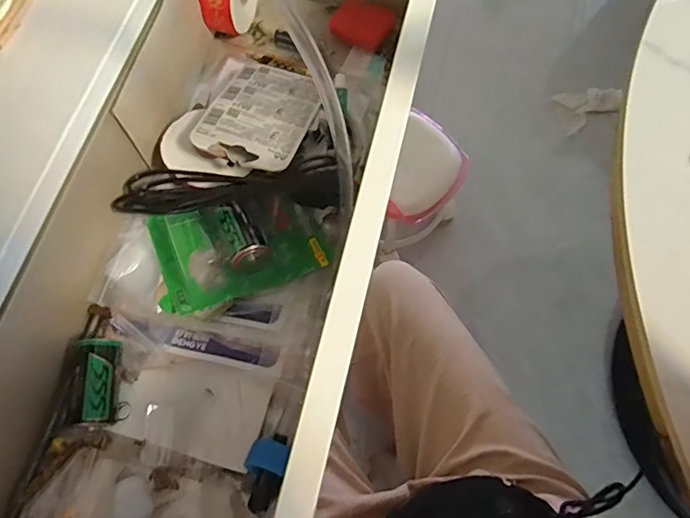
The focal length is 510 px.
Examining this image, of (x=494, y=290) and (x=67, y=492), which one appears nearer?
(x=67, y=492)

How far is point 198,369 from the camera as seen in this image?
0.37 m

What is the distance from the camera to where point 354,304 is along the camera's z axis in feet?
0.93

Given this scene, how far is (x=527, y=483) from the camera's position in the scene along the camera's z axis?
21.31 inches

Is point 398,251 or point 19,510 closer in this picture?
point 19,510

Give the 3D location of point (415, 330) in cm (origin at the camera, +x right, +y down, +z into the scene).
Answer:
(8.9, 9.1, 64.9)

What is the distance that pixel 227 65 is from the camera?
0.48m

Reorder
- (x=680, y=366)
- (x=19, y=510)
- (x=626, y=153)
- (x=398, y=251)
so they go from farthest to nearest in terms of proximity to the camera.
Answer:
(x=398, y=251), (x=626, y=153), (x=680, y=366), (x=19, y=510)

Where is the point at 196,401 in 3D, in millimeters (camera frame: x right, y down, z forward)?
(-105, 101, 363)

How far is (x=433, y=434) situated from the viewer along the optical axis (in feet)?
1.97

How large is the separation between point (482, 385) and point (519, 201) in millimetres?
832

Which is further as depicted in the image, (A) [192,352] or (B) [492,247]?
(B) [492,247]

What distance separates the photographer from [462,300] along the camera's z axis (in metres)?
1.17

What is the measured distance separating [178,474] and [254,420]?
0.06 meters

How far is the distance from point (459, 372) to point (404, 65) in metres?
0.40

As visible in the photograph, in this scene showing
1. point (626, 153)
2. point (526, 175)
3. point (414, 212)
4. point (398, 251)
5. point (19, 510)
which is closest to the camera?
point (19, 510)

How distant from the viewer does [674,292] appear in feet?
1.37

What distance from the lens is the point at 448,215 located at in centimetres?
124.8

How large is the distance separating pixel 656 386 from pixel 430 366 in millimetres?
270

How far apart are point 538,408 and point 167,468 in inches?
37.41

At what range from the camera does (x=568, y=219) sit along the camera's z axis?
134.5 centimetres

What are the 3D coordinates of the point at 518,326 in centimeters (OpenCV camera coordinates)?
(39.6, 15.4, 117.5)

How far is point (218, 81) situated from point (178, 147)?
0.10m
